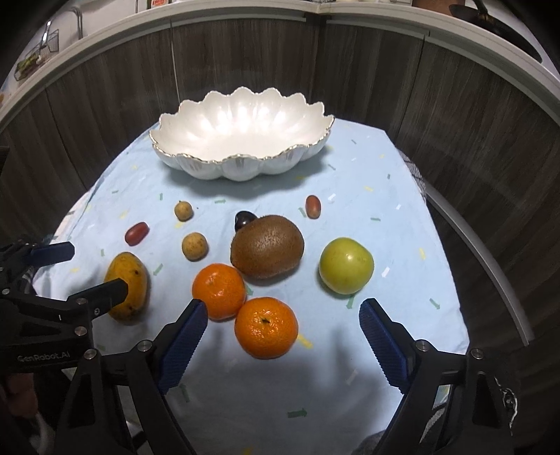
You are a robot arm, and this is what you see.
Input: Width of the kiwi @ (267,248) please. (Unit: inches) Answer in JSON.
Output: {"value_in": 2.4}
Input: The bowl @ (238,136) or the light blue cloth @ (234,403): which one is farther away from the camera? Answer in JSON.
Output: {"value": "bowl"}
Input: Quick one: depth of the kiwi @ (267,248) (inches)? Answer in JSON.
Output: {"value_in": 6.5}
